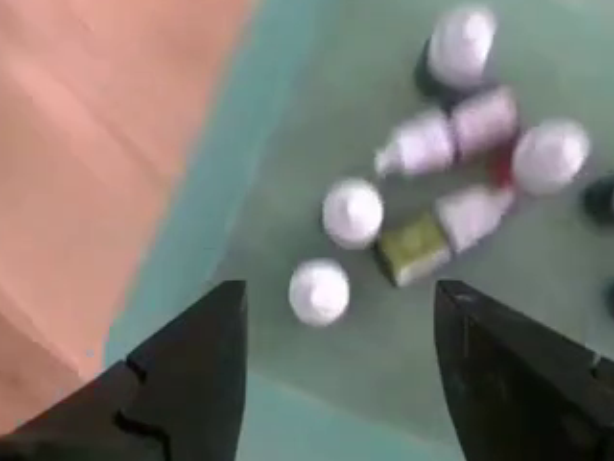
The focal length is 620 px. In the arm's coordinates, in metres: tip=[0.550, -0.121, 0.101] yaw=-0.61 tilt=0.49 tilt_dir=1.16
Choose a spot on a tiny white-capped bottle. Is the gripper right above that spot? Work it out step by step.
Tiny white-capped bottle: pixel (352, 208)
Going straight down, the gripper lands at: (347, 290)
Error right in the picture ≈ 0.001 m
Error up in the picture ≈ 0.026 m
Picture right, in the arm's axes = (cos(yaw), sin(yaw)) = (cos(-0.61), sin(-0.61)) = (0.820, -0.573)
Picture up, in the arm's axes = (-sin(yaw), cos(yaw)) = (0.573, 0.820)
Move = error right × picture right + error up × picture up = 0.001 × (0.820, -0.573) + 0.026 × (0.573, 0.820) = (0.016, 0.021) m
New position = tip + move = (0.550, -0.121) + (0.016, 0.021) = (0.566, -0.100) m
Distance to move = √(0.016² + 0.021²) = 0.026 m
Lined up (within 0.02 m)? 0.026 ≥ 0.02, so no
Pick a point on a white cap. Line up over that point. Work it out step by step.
White cap: pixel (319, 292)
Going straight down, the gripper lands at: (347, 290)
Error right in the picture ≈ -0.009 m
Error up in the picture ≈ 0.000 m
Picture right, in the arm's axes = (cos(yaw), sin(yaw)) = (cos(-0.61), sin(-0.61)) = (0.820, -0.573)
Picture up, in the arm's axes = (-sin(yaw), cos(yaw)) = (0.573, 0.820)
Move = error right × picture right + error up × picture up = -0.009 × (0.820, -0.573) + 0.000 × (0.573, 0.820) = (-0.007, 0.005) m
New position = tip + move = (0.550, -0.121) + (-0.007, 0.005) = (0.543, -0.116) m
Distance to move = √((-0.007)² + 0.005²) = 0.009 m
Lined up before the move (within 0.02 m)? 0.009 < 0.02, so yes
